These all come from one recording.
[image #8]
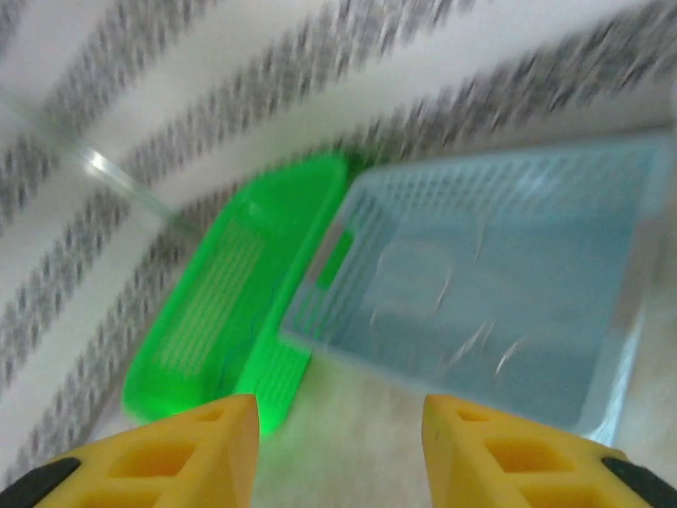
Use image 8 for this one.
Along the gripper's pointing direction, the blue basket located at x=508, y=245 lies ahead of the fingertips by 11.5 inches.
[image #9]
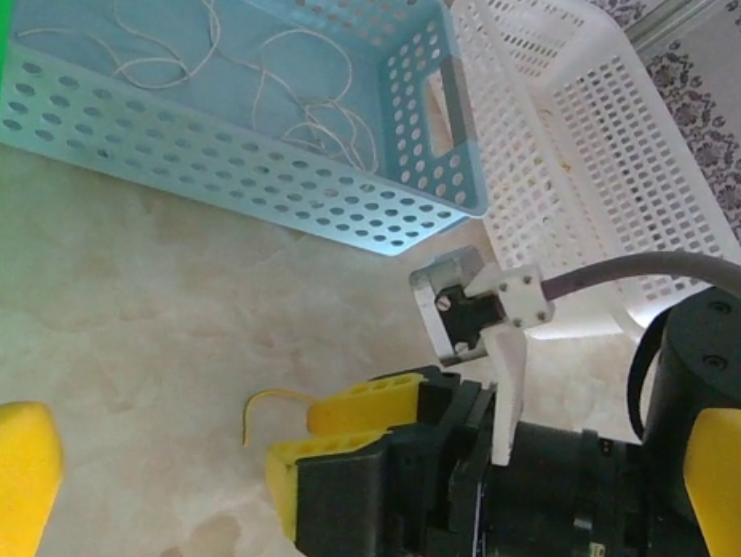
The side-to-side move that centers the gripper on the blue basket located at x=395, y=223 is 0.6 inches right.
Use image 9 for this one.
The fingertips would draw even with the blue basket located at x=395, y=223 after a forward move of 11.2 inches.
